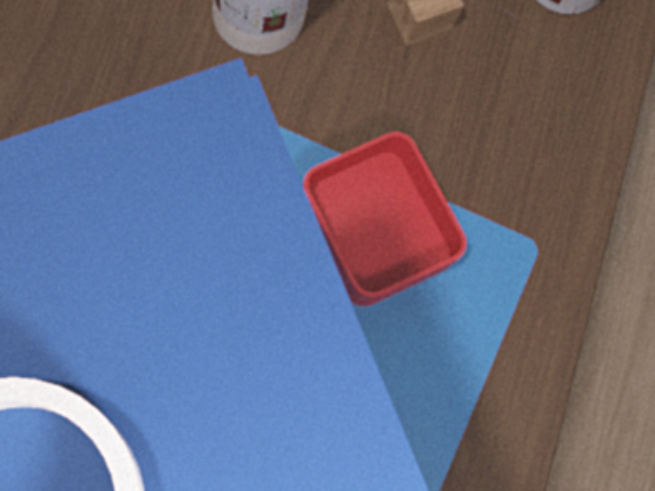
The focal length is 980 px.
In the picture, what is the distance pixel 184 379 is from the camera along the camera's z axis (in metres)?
0.36

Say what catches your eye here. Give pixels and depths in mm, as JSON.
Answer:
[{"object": "block", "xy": [425, 4], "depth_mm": 908}, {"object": "tray", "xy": [383, 217], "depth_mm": 899}]

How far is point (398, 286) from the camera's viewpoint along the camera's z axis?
2.757 ft

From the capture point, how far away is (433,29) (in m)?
0.94

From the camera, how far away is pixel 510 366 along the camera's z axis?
0.88m

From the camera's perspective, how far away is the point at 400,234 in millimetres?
897

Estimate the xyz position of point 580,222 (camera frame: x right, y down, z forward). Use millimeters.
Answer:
(227, -20, 924)

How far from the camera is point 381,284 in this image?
0.88 metres

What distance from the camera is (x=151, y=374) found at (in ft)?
1.19

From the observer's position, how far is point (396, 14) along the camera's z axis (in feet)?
3.09

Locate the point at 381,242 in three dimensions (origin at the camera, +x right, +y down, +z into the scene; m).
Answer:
(0.048, -0.002, 0.893)
